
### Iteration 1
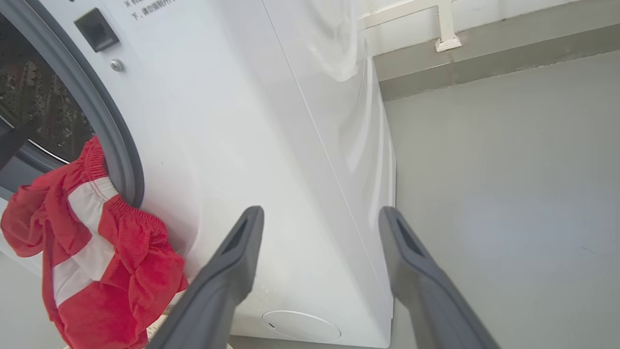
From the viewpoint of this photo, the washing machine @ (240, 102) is 162 mm away.
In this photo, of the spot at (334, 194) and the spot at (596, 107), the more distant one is the spot at (596, 107).
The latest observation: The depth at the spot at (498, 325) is 358 mm.

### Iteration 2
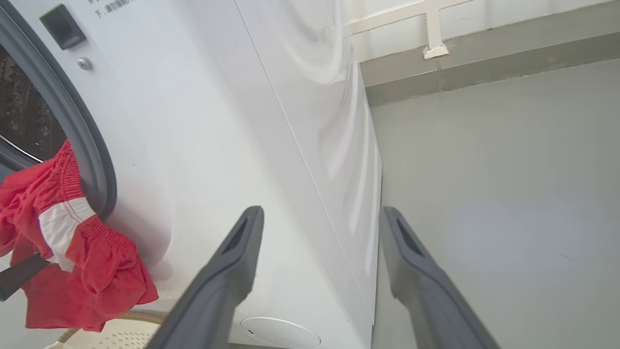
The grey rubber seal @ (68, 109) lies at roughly 203 mm from the camera.

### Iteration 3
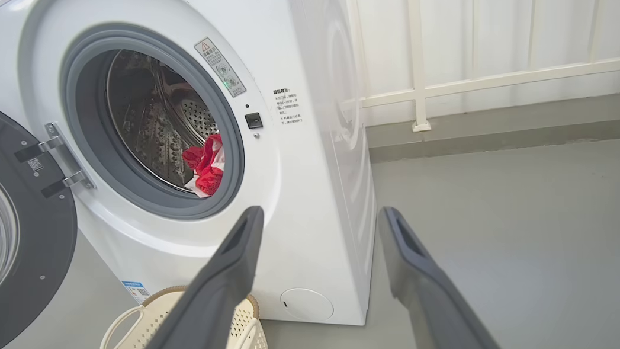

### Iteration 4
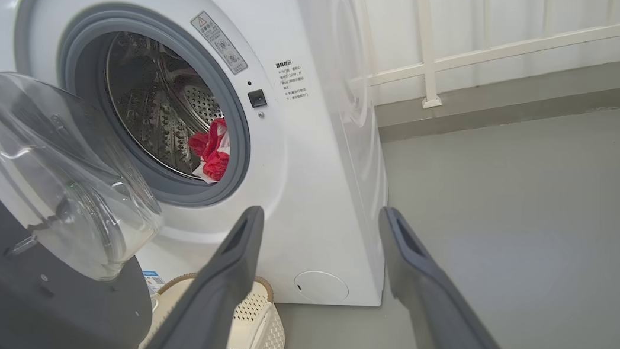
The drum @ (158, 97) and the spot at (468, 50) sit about 1010 mm from each other.
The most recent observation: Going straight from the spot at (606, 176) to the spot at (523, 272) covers 385 mm.
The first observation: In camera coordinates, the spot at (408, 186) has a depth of 603 mm.
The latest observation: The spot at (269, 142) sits 412 mm from the camera.
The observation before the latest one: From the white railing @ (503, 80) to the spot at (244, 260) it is 1211 mm.
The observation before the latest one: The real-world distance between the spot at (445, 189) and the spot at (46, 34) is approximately 988 mm.
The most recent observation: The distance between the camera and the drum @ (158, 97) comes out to 686 mm.
